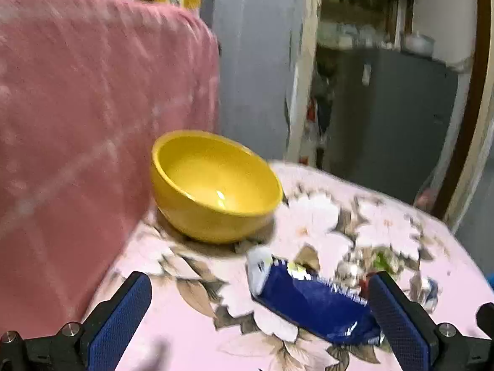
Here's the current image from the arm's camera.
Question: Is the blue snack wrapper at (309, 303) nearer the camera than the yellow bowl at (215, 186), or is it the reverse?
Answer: the blue snack wrapper

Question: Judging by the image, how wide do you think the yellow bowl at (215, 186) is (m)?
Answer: ~0.119m

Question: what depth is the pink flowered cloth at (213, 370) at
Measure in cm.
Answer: ~14.2cm

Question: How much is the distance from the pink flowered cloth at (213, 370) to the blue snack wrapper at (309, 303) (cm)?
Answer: ~9.0cm

